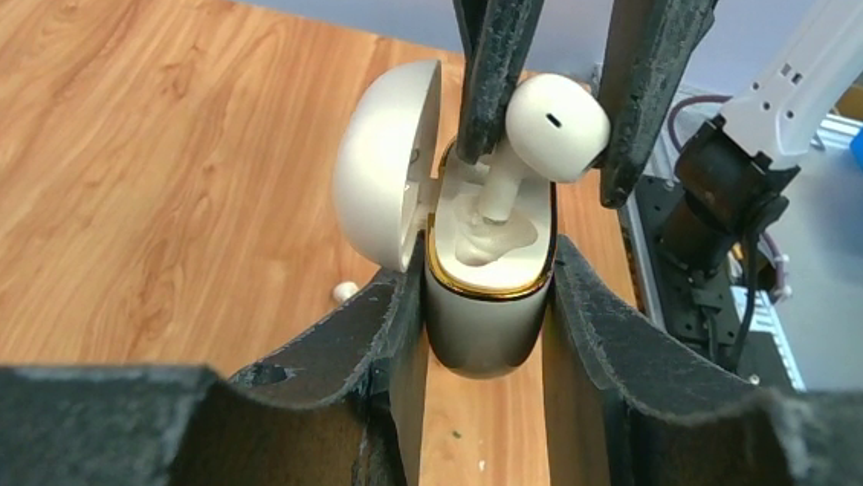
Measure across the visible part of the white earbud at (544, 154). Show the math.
Actual size ≈ 1.4 cm
Edge pixels: (501, 140), (587, 168)
Size in the image = √((587 - 501)² + (168 - 140)²) = 90 px
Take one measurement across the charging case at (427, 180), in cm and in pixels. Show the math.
Actual size ≈ 5.0 cm
Edge pixels: (363, 96), (539, 327)
Size in the image = √((539 - 363)² + (327 - 96)²) = 290 px
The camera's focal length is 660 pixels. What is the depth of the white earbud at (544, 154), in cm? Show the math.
Distance = focal length × actual size / size in the image = 660 × 1.4 / 90 = 10.3 cm
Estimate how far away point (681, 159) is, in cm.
55.8
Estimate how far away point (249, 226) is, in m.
0.510
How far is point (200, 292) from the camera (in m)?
0.457
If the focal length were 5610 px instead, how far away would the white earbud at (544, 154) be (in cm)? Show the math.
Distance = focal length × actual size / size in the image = 5610 × 1.4 / 90 = 87.3 cm
